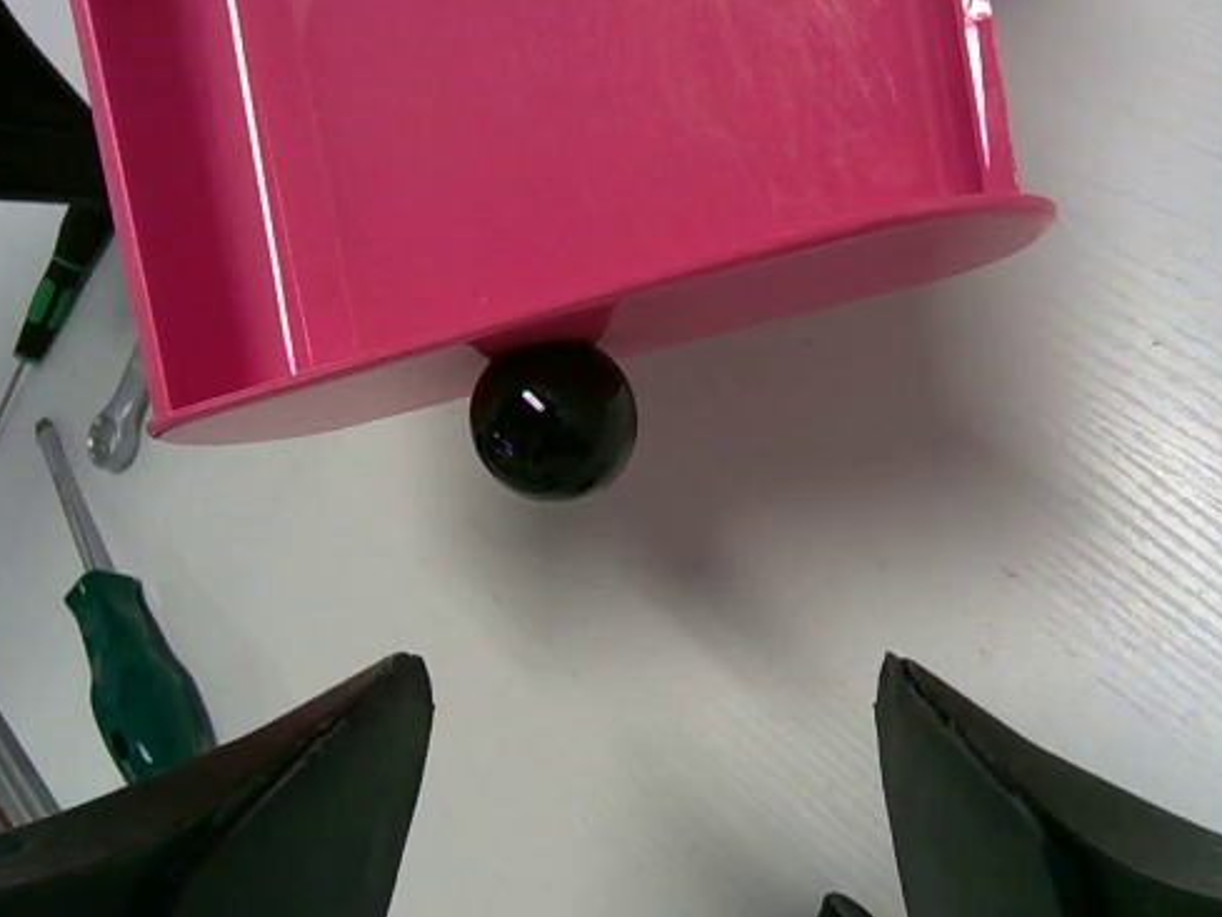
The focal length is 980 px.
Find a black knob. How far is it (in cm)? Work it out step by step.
Position in the image: (551, 406)
Edge pixels: (471, 421), (635, 421)
Size in pixels = 635 - 471 = 164 px
Real size ≈ 2.9 cm
Distance = focal length * real size / size in pixels = 980 * 2.9 / 164 = 17.3 cm
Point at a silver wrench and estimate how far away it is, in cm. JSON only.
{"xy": [118, 426], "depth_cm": 41.1}
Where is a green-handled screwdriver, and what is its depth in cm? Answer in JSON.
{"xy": [151, 713], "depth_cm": 35.0}
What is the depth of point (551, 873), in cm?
29.6
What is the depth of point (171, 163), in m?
0.202
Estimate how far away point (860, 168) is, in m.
0.169
